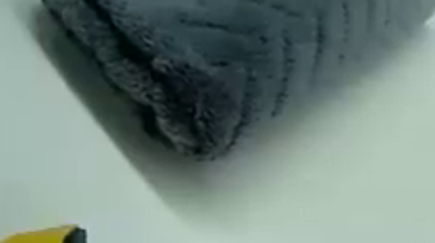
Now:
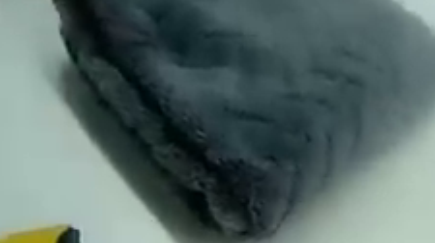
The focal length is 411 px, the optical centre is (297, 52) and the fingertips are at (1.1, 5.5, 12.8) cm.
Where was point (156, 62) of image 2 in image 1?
out of view
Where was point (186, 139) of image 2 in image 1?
[136, 51]
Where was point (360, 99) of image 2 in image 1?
[325, 6]
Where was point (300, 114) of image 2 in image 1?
[256, 18]
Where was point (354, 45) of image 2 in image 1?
out of view
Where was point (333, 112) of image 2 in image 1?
[293, 17]
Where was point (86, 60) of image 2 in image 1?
out of view
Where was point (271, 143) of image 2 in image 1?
[222, 47]
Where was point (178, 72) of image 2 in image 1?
out of view
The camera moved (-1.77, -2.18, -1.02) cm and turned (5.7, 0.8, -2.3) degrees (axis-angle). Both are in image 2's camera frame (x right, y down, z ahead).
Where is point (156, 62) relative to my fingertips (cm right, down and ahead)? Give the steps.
Match in image 1: out of view, so can't triangulate
Estimated depth ~ 17.3 cm
Right of the camera ~ -6.2 cm
Down from the camera ~ 0.4 cm
Offset = (right, down, depth) - fingertips = (-6.2, 0.4, 17.3) - (1.1, 5.5, 12.8) = (-7.3, -5.1, 4.5) cm
Would closing now pinch that exact spot? no
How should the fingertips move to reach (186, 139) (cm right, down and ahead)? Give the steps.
Match in image 1: (136, 51)
Lens distortion: large, but it has little effect on this depth
Corrected for the turn = (136, 51) rotated by (-5.7, -0.8, 2.3) degrees = (128, 85)
Parallax in x = 128 - 186 = -58 px
Pixels from centre = 128 - 297 = -169 px
Depth = (focal length * move right - pixels from centre * move ahead) / parallax = (411 * (-1.77) - (-169) * (-1.02)) / (-58) = (-727.47 - 172.38) / (-58) = -899.85 / (-58) = 15.5 cm
Right of the camera ~ -4.4 cm
Down from the camera ~ 3.4 cm
Offset = (right, down, depth) - fingertips = (-4.4, 3.4, 15.5) - (1.1, 5.5, 12.8) = (-5.5, -2.1, 2.7) cm
Would closing now pinch that exact spot? no
